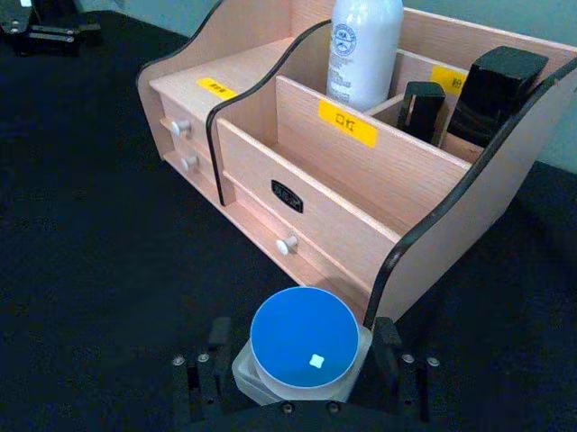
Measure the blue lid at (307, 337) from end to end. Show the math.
Physical size ≈ 4.6 cm
Edges: (251, 337), (358, 337)
Apparent size = 358 - 251 = 107 px
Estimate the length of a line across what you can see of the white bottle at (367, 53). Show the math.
Physical size ≈ 4.2 cm
Edges: (331, 51), (395, 56)
Apparent size = √((395 - 331)² + (56 - 51)²) = 64 px
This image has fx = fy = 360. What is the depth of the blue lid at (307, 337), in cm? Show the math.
Distance = focal length · physical size / apparent size = 360 · 4.6 / 107 = 15.5 cm
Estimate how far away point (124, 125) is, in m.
0.43
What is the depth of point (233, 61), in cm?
34.5
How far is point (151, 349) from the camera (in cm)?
22.9
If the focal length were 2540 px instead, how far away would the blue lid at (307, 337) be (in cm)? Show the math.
Distance = focal length · physical size / apparent size = 2540 · 4.6 / 107 = 109.2 cm
